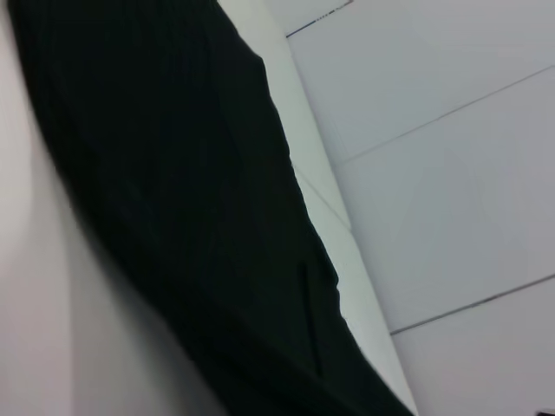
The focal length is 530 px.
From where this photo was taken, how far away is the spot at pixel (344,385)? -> 20.4 in
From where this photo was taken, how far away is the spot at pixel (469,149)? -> 40.7 in
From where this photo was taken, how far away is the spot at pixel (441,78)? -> 43.6 in
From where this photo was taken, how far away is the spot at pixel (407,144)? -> 42.9 in
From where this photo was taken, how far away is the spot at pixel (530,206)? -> 37.6 in
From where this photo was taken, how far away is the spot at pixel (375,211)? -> 42.0 in
